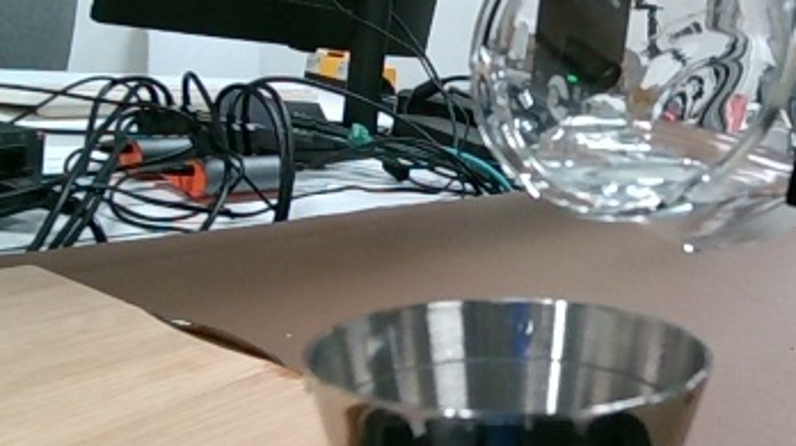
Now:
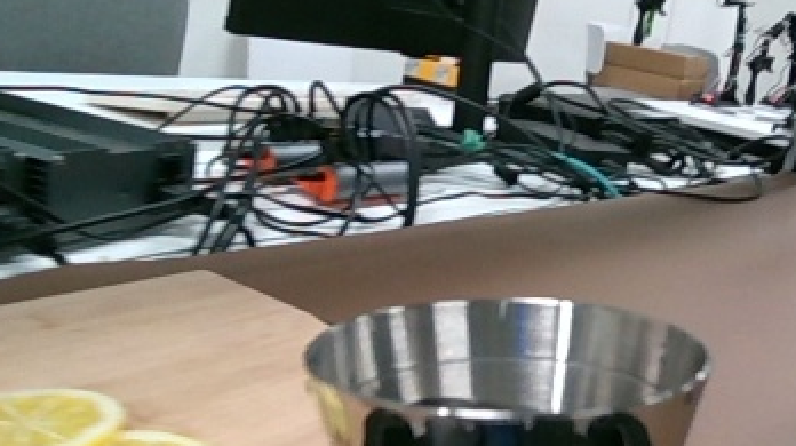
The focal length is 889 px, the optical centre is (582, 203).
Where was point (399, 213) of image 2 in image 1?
[270, 208]
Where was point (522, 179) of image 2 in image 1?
[413, 174]
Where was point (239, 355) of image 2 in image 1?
[46, 352]
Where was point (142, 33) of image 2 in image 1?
[26, 26]
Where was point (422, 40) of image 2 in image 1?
[315, 33]
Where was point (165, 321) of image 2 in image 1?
out of view
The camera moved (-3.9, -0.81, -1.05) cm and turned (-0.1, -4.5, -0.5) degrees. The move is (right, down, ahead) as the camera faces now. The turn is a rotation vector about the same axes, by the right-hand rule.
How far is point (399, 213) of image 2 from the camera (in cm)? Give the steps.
In image 1: (270, 208)
Lens distortion: small
Without the rotation = (270, 208) rotated by (0.1, 4.5, 0.5) degrees = (346, 204)
Disparity in x = 346 - 399 = -53 px
Pixels from centre = 346 - 582 = -236 px
Depth = (focal length * move right - pixels from centre * move ahead) / disparity = (889 * (-3.9) - (-236) * (-1.05)) / (-53) = (-3467.1 - 247.8) / (-53) = -3714.9 / (-53) = 70.1 cm
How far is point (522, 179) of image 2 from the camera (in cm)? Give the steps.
In image 1: (413, 174)
Lens distortion: small
Without the rotation = (413, 174) rotated by (0.1, 4.5, 0.5) degrees = (485, 172)
Disparity in x = 485 - 522 = -37 px
Pixels from centre = 485 - 582 = -97 px
Depth = (focal length * move right - pixels from centre * move ahead) / disparity = (889 * (-3.9) - (-97) * (-1.05)) / (-37) = (-3467.1 - 101.85) / (-37) = -3568.95 / (-37) = 96.5 cm
